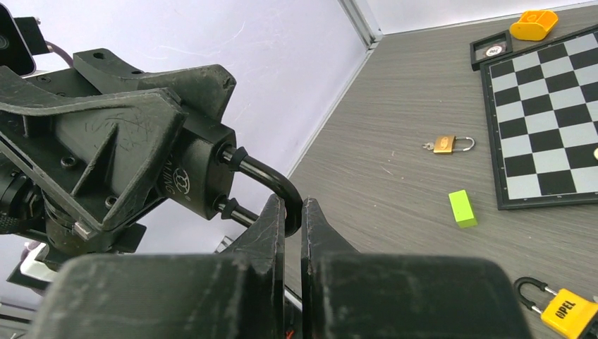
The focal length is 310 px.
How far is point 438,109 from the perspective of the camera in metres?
0.608

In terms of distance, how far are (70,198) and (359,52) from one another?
36.78 inches

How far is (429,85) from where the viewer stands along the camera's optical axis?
0.660 metres

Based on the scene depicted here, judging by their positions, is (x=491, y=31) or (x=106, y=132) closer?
(x=106, y=132)

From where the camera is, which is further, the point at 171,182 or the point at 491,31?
the point at 491,31

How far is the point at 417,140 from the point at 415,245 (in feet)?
0.707

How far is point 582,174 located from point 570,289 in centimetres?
14.4

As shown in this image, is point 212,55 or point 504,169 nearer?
point 504,169

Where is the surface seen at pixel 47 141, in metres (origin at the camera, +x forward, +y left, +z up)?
(0.151, 0.127, 0.014)

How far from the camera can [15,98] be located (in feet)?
0.463

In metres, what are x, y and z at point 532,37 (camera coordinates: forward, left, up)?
(0.550, -0.423, 0.243)

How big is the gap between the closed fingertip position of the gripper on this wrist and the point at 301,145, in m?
0.686

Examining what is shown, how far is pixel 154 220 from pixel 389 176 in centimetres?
51.3

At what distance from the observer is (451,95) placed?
60.8 centimetres

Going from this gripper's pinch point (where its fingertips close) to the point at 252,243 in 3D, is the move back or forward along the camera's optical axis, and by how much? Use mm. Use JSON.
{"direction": "back", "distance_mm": 60}

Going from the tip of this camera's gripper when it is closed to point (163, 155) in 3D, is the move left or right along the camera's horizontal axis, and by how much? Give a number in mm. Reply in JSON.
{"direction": "left", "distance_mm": 55}

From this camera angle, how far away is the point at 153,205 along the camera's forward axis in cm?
17.2

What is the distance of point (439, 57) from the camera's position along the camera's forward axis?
68.8 cm

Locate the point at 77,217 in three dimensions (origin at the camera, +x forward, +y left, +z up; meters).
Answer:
(0.154, 0.114, -0.024)

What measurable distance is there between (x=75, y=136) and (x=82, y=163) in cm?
1.5

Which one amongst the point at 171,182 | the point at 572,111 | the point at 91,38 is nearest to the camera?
the point at 171,182

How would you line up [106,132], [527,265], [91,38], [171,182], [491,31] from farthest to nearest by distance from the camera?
[491,31], [91,38], [527,265], [171,182], [106,132]

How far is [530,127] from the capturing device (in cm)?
45.7

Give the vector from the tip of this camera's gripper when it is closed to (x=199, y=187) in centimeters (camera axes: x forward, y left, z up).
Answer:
(-0.1, 4.6, 0.8)

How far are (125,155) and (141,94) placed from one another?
3.4 centimetres

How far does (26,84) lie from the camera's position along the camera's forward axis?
153 mm

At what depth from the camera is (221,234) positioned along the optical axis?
784mm
